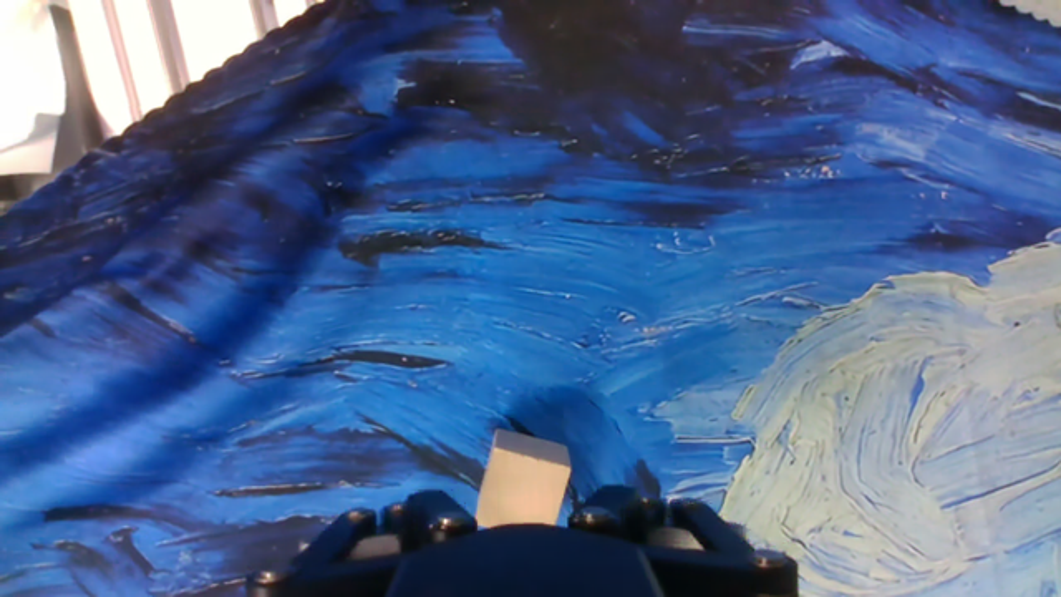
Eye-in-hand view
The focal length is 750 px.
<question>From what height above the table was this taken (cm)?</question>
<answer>30.0</answer>
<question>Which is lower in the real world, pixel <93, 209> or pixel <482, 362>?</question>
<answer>pixel <482, 362></answer>
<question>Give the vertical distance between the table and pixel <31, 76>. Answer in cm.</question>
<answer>1.6</answer>
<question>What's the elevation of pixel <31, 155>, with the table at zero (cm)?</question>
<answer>2.0</answer>
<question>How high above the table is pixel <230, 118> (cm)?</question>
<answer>4.0</answer>
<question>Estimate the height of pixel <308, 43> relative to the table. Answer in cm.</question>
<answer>3.9</answer>
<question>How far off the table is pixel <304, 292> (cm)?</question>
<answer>0.0</answer>
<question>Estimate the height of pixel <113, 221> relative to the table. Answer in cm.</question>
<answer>5.0</answer>
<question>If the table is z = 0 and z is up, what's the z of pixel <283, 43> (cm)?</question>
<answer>4.5</answer>
